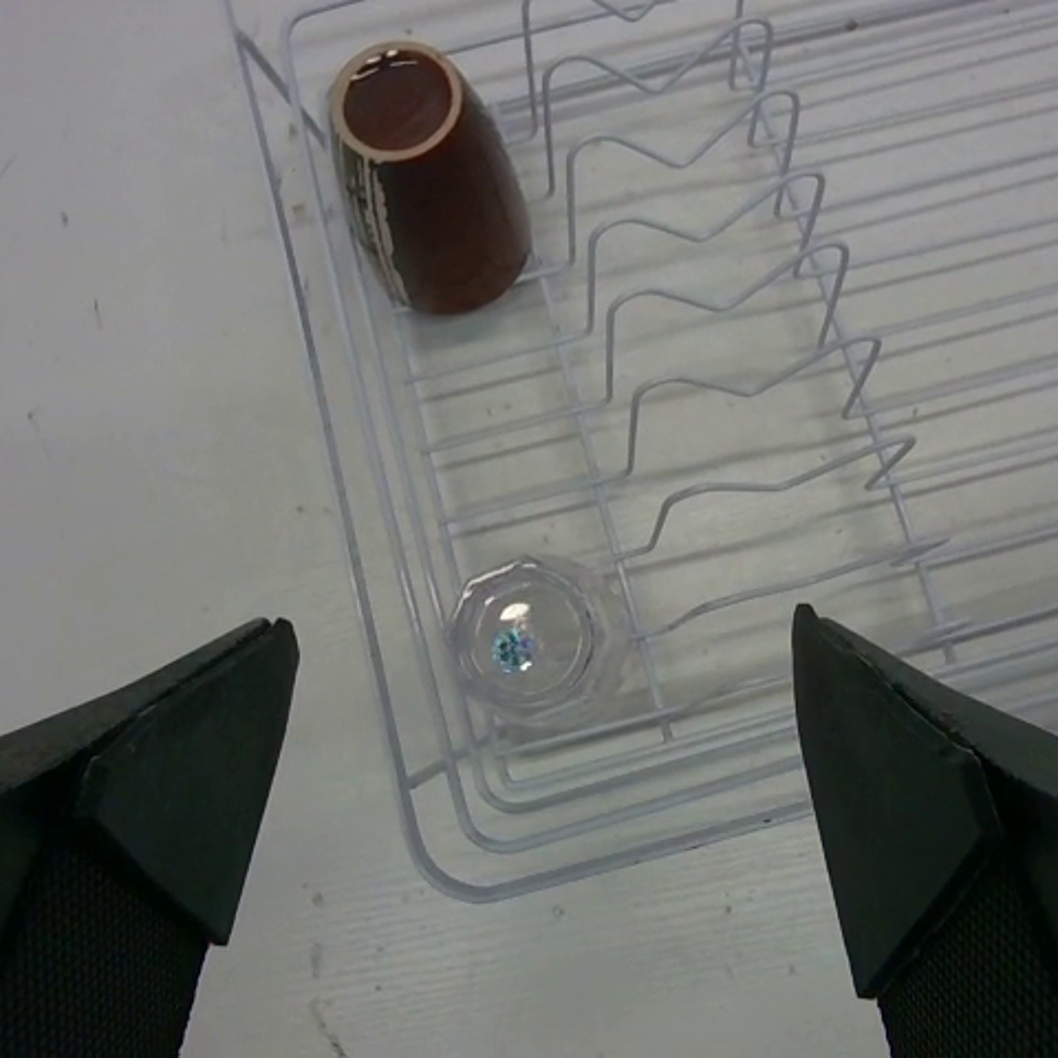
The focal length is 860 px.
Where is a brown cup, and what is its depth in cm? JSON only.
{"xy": [433, 199], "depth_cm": 27.3}
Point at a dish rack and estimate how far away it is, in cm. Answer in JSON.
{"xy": [880, 331], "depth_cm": 36.2}
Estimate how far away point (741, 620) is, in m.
0.345
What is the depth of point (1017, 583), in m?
0.345
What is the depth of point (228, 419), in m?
0.361
